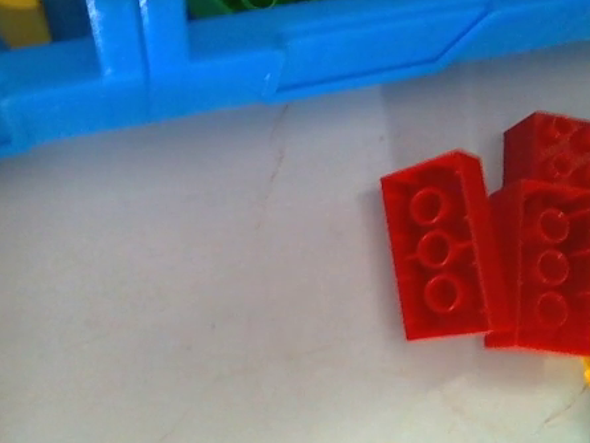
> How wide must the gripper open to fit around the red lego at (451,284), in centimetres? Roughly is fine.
The real-world width of the red lego at (451,284) is close to 3 centimetres.
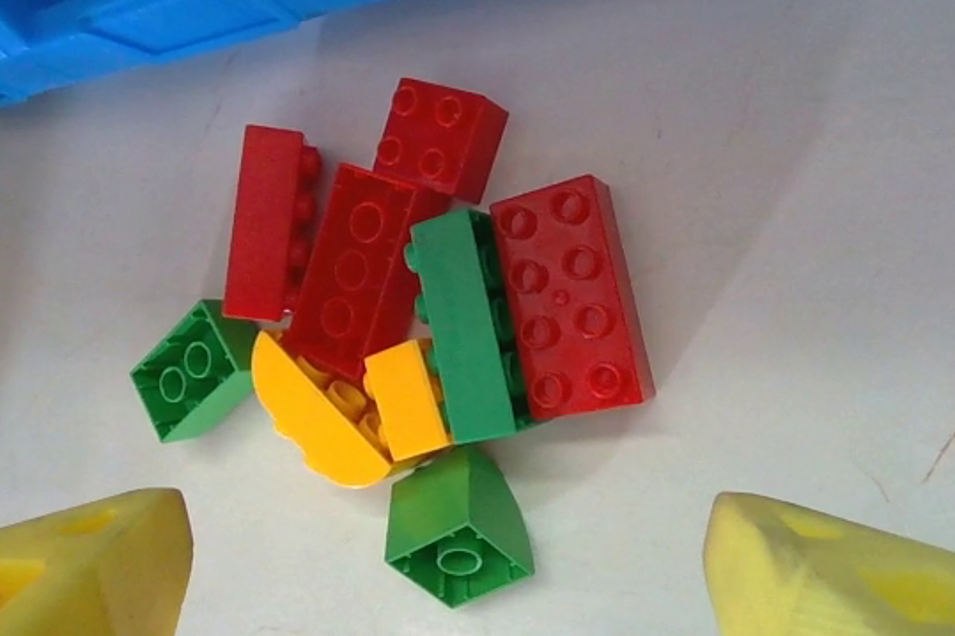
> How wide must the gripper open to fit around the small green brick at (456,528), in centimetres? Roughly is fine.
The real-world width of the small green brick at (456,528) is close to 4 centimetres.
